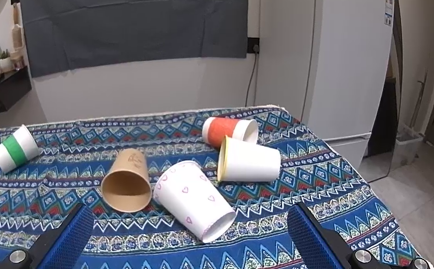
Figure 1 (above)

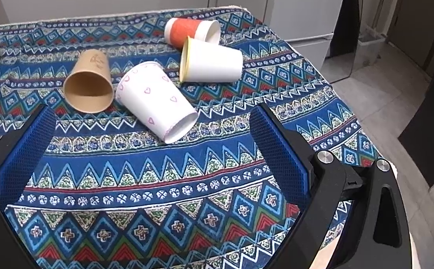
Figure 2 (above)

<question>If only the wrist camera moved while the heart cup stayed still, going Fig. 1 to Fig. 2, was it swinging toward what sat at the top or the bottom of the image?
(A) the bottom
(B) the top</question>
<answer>(A)</answer>
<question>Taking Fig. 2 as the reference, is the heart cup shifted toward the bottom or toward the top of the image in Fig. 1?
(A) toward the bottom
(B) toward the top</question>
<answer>(A)</answer>
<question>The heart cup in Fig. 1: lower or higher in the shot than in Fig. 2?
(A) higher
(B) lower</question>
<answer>(B)</answer>
